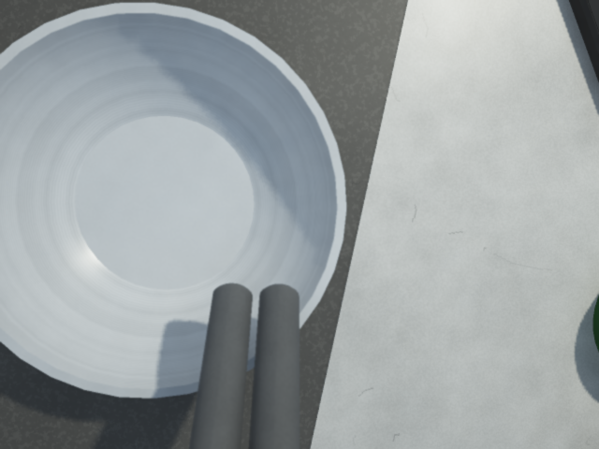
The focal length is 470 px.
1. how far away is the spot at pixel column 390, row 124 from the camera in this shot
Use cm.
18.7 cm
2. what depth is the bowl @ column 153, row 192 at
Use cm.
17.2 cm
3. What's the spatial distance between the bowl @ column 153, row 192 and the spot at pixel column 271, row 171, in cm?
4.4 cm
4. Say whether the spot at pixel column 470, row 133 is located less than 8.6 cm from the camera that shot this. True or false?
false
